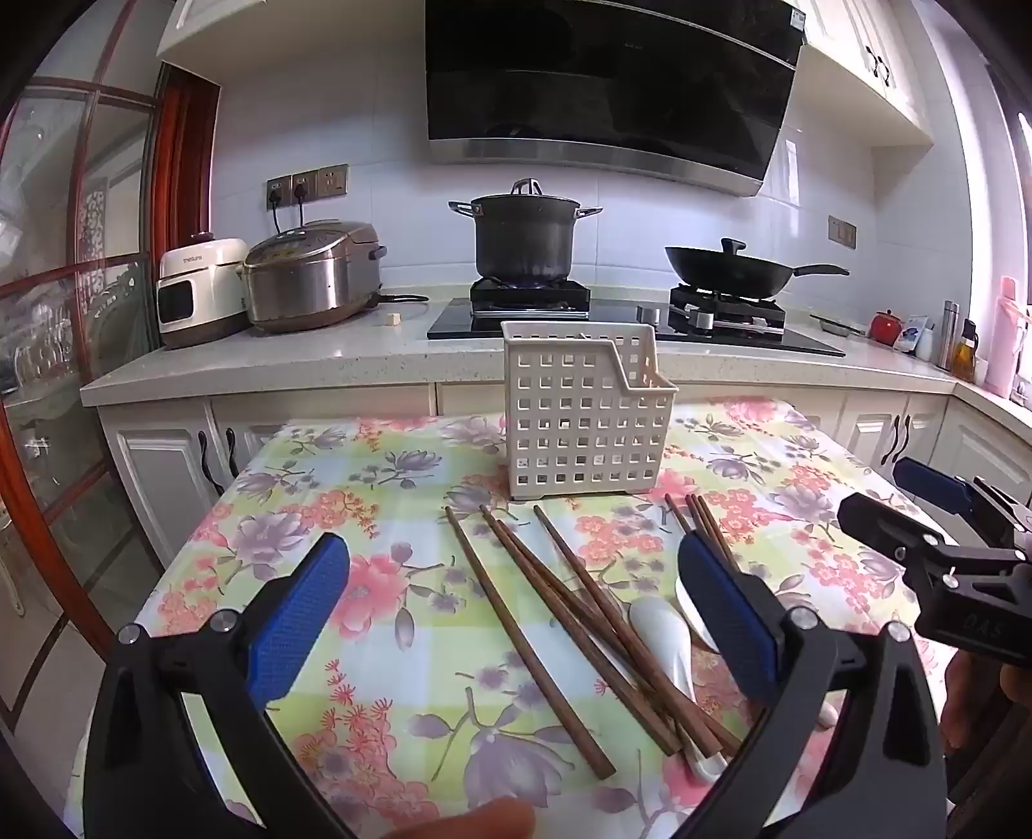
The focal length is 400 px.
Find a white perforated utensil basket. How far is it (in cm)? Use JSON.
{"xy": [589, 403], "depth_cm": 32.5}
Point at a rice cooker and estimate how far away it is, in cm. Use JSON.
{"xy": [202, 304], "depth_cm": 62.2}
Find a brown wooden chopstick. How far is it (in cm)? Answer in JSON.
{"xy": [578, 732], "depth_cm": 15.8}
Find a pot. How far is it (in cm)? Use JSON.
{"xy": [524, 231], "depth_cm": 63.8}
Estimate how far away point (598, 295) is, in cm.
102.5
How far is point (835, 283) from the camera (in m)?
1.050
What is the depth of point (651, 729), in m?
0.156
